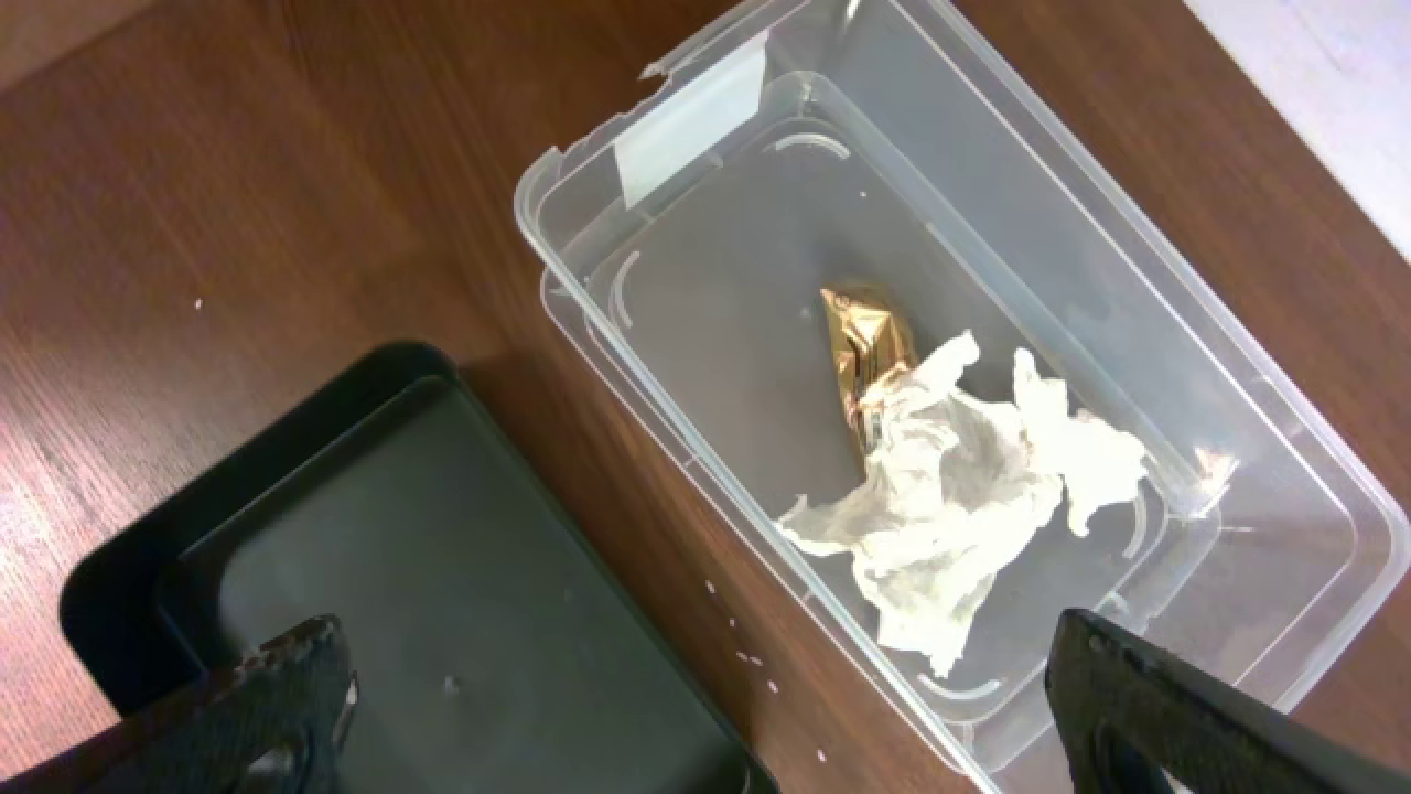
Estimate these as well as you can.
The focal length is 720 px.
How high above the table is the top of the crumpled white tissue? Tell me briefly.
It reaches 0.066 meters.

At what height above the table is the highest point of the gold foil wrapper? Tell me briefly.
Its top is 0.039 meters up.

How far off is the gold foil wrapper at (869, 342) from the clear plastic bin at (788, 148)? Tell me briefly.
Estimated: 0.117 meters.

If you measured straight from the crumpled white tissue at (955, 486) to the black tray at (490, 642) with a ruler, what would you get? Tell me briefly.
Just about 0.221 meters.

